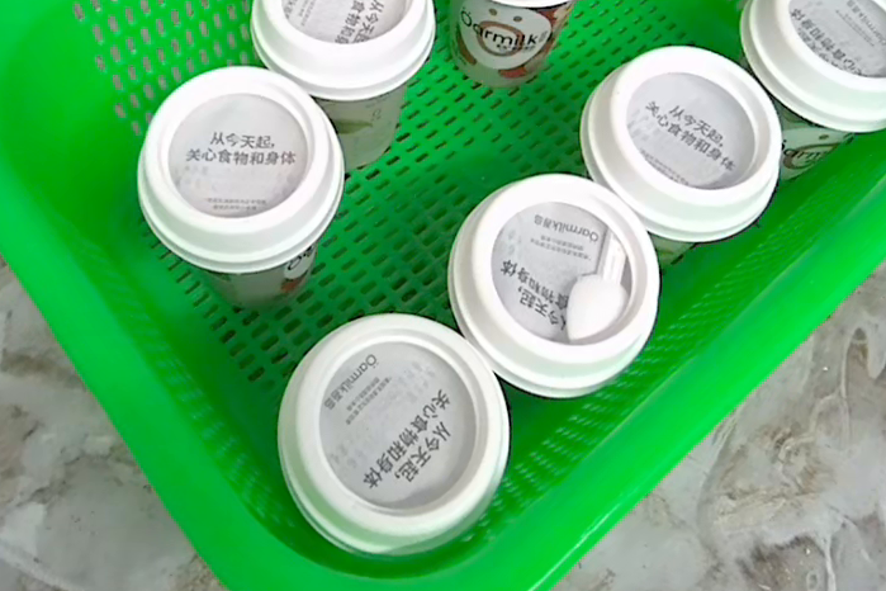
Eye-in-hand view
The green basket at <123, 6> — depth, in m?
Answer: approx. 0.332 metres
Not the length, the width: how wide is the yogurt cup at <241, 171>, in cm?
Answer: approx. 6.9 centimetres
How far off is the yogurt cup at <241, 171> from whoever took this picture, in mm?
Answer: approx. 300 millimetres
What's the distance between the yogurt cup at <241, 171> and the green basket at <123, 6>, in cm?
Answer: approx. 8.7 centimetres
